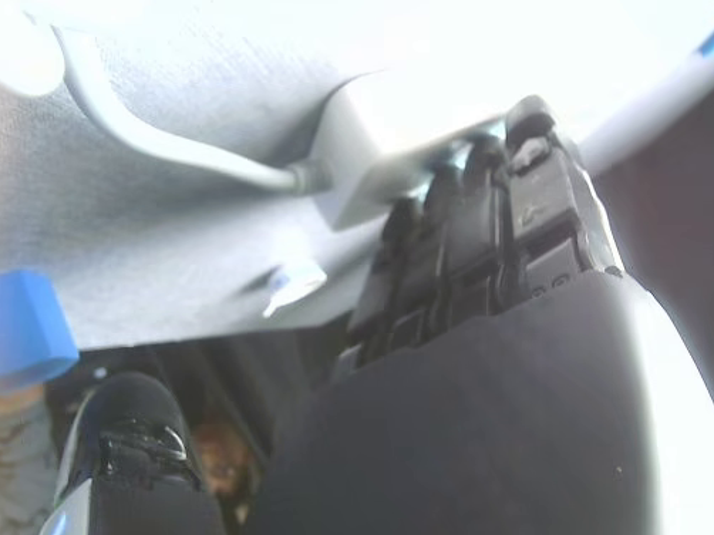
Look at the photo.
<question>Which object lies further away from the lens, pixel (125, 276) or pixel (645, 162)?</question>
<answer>pixel (645, 162)</answer>
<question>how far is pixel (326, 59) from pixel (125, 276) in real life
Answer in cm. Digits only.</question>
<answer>14.0</answer>
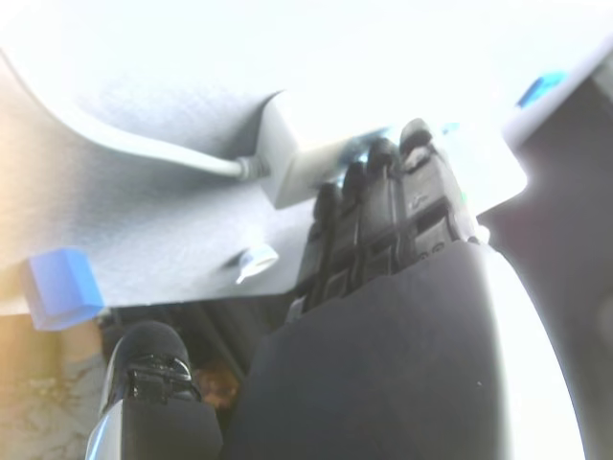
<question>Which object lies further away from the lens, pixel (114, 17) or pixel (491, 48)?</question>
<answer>pixel (491, 48)</answer>
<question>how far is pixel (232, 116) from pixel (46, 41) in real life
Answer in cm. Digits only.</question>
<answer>7.3</answer>
